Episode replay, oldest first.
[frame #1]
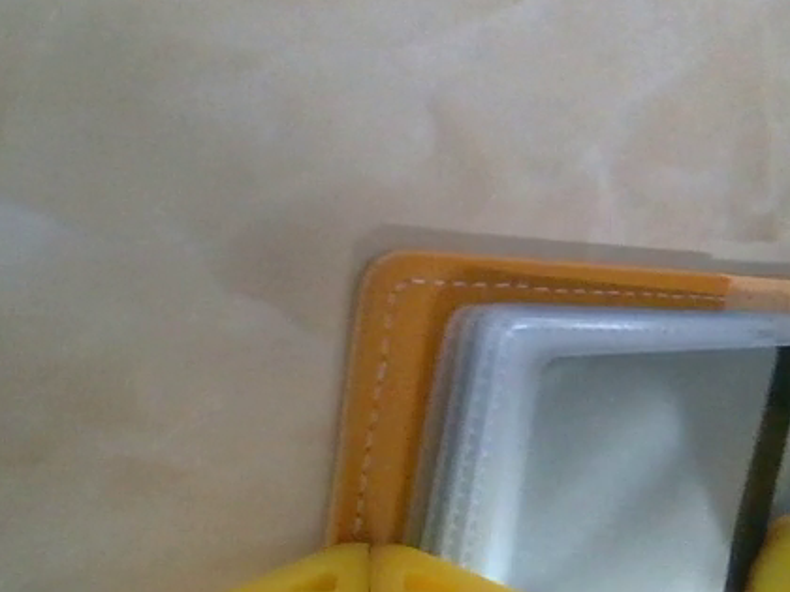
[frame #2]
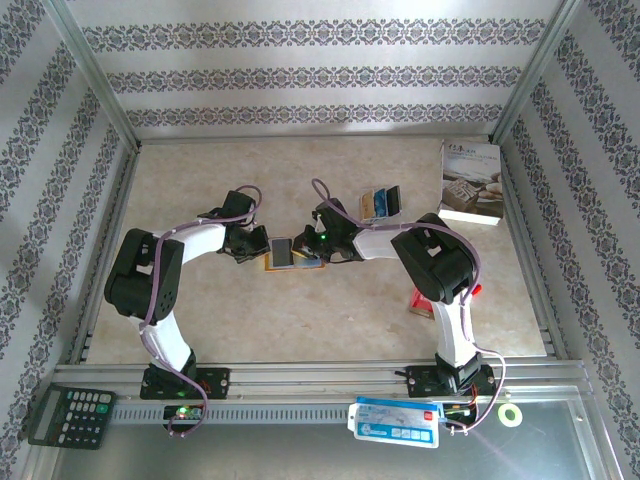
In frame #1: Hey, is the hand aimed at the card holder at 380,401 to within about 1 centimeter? No.
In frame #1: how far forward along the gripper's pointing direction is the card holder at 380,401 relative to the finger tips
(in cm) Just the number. 0.8
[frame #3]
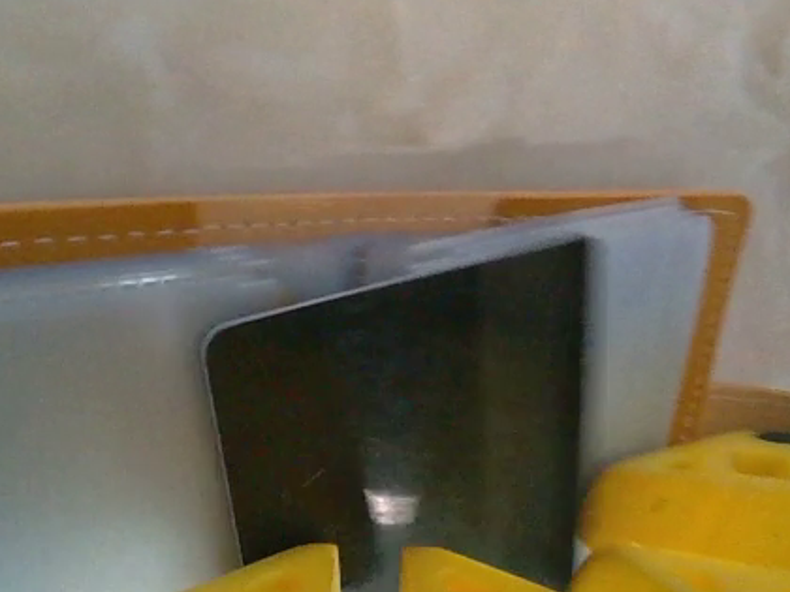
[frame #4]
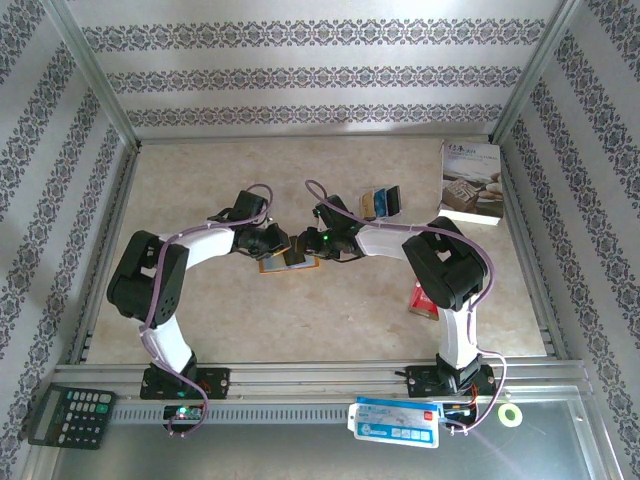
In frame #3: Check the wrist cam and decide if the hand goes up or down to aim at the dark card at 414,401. up
